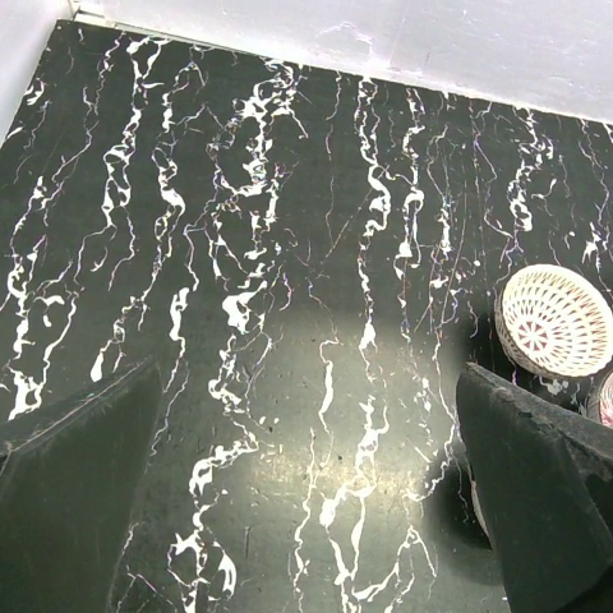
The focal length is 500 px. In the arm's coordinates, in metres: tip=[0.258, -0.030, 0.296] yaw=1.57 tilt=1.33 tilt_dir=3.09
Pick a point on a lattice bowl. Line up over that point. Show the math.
Lattice bowl: at (554, 321)
Where the gripper would land: (247, 487)
Error right in the picture: about 0.291 m
Error up in the picture: about 0.160 m
Picture right, in the arm's axes = (cos(yaw), sin(yaw)) = (cos(1.57), sin(1.57)) = (0.001, 1.000)
Picture up, in the arm's axes = (-sin(yaw), cos(yaw)) = (-1.000, 0.001)
Move = error right * picture right + error up * picture up = 0.291 * (0.001, 1.000) + 0.160 * (-1.000, 0.001) = (-0.160, 0.291) m
New position = tip + move = (0.258, -0.030) + (-0.160, 0.291) = (0.098, 0.261) m
Length of the move = sqrt((-0.160)^2 + 0.291^2) = 0.332 m
Already lined up (within 0.02 m)? 0.332 >= 0.02, so no
